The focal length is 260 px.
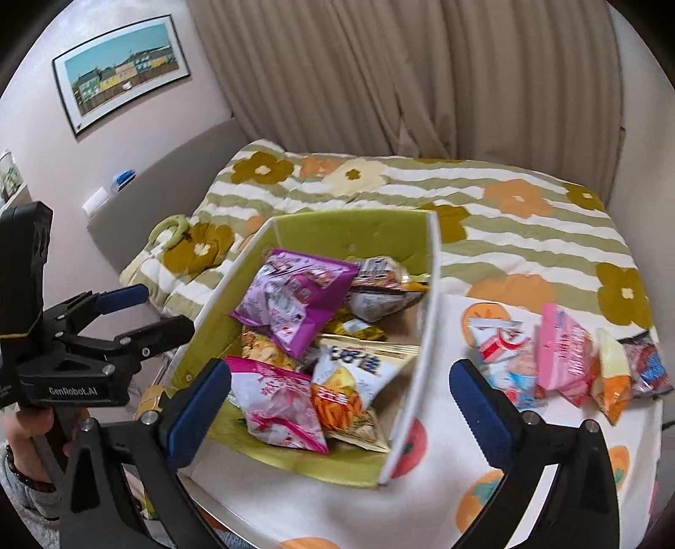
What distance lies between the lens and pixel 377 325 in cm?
34.4

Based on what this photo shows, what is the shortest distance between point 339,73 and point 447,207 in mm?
942

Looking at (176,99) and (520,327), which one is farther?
(176,99)

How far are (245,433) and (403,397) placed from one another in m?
0.18

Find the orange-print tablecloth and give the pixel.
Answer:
(422, 507)

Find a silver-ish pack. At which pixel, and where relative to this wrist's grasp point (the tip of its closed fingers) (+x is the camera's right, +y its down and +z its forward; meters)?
(379, 287), offset (0.047, -0.036, 0.159)

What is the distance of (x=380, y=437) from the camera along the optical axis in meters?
0.23

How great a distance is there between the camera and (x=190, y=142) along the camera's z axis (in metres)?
1.08

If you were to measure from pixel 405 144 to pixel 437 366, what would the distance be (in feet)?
4.02

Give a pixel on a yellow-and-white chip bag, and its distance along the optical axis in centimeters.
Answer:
(354, 380), 22.9 centimeters

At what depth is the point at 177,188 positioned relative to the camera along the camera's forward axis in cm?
105.3

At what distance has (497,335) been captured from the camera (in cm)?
24.7

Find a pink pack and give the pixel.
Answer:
[563,355]

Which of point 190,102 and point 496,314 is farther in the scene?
point 190,102

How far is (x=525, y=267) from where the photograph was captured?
1.937 feet

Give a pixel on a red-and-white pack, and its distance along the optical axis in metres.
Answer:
(502, 354), 0.235 metres

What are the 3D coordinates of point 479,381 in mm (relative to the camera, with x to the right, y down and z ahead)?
(57, 38, 87)

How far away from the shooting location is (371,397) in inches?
8.98

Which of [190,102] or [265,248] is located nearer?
[265,248]

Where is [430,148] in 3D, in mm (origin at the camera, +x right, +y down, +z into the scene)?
(477, -708, 1131)

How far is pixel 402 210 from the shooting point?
0.33 m

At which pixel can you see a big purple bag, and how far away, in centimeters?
(295, 302), 26.3 centimeters

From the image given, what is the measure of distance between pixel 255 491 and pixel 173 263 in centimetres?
85.1
